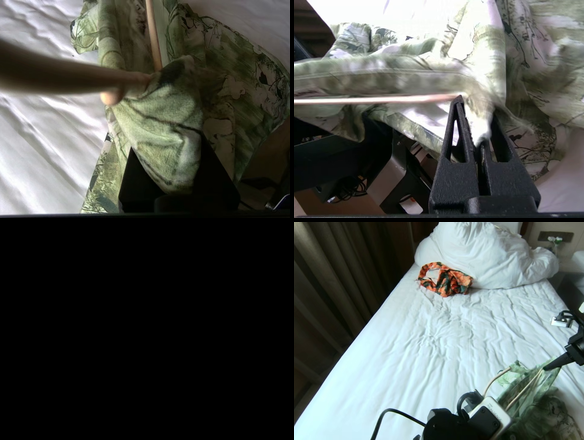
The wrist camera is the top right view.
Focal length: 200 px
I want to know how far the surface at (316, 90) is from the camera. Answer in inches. Looks like 7.2 inches.
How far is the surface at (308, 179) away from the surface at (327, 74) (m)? The distance is about 0.292 metres.
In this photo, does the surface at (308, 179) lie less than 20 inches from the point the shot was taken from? Yes.
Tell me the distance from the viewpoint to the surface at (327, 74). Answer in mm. 173 millimetres.
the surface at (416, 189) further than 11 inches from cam Yes.
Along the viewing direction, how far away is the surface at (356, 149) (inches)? Estimated at 16.5 inches.
